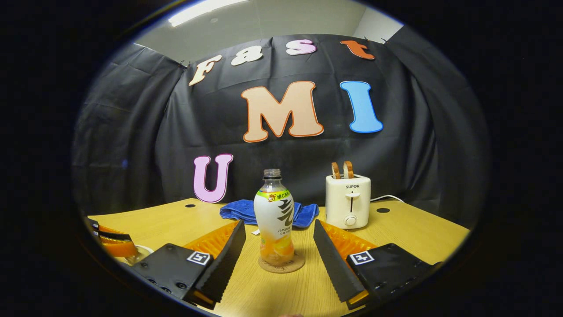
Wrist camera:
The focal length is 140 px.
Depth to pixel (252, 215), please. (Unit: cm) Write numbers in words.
Forty-eight centimetres
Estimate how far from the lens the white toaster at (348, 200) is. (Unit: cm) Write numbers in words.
Thirty-four centimetres
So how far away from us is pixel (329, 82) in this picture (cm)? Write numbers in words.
Sixty-seven centimetres
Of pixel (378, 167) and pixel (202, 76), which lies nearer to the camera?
Pixel (378, 167)
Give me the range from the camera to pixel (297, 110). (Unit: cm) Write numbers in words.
Seventy centimetres
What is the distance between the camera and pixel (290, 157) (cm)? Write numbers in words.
Seventy-two centimetres
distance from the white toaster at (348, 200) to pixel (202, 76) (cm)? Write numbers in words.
One hundred thirty-nine centimetres
